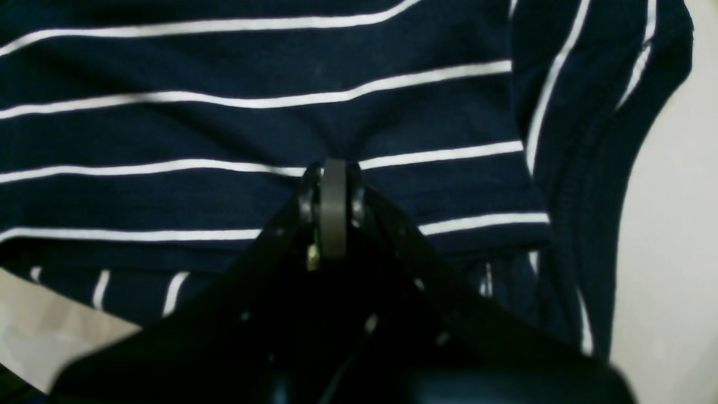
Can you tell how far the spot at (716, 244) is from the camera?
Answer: Approximately 11.4 centimetres.
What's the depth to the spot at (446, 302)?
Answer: Approximately 6.0 centimetres.
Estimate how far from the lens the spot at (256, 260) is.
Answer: Approximately 7.1 centimetres.
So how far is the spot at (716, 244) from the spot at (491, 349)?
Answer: Approximately 13.3 centimetres.
